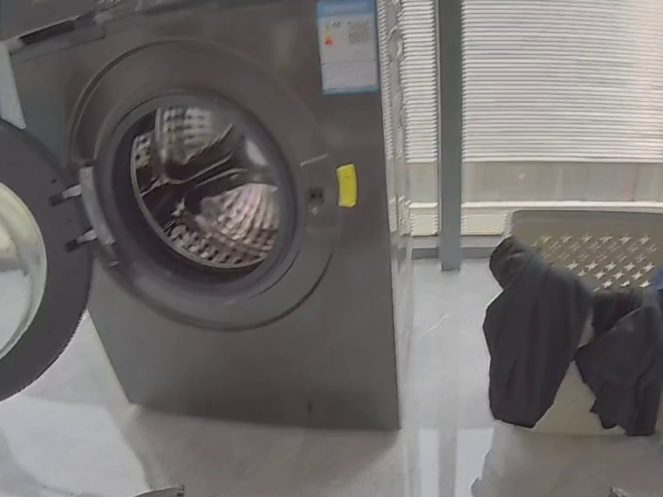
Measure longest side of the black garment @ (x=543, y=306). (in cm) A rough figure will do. 24cm
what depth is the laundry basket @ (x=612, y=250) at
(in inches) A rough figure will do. 33in
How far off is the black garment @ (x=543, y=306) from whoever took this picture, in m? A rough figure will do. 0.61m
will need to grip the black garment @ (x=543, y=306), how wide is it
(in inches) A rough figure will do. 6in
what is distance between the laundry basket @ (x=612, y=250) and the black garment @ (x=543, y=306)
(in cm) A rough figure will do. 33cm
